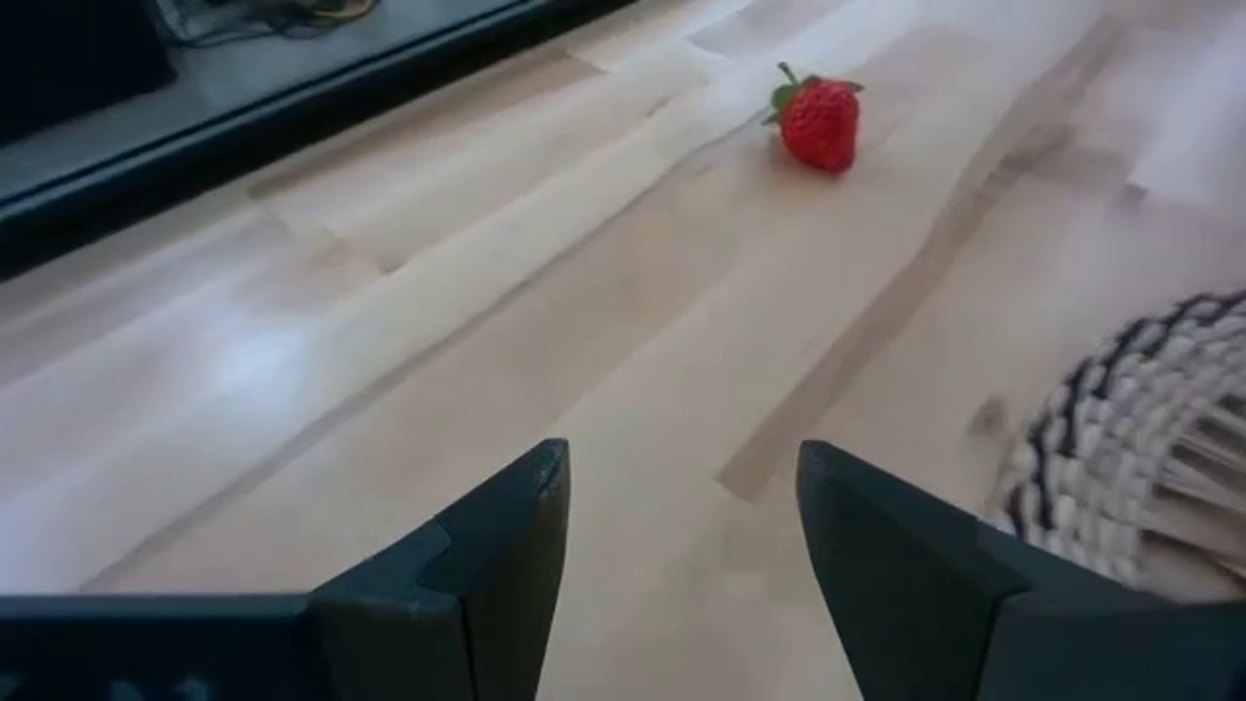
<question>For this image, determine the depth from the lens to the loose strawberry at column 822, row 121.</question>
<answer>Roughly 9.6 inches from the viewpoint.</answer>
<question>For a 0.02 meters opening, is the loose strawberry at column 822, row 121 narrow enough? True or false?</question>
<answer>False</answer>
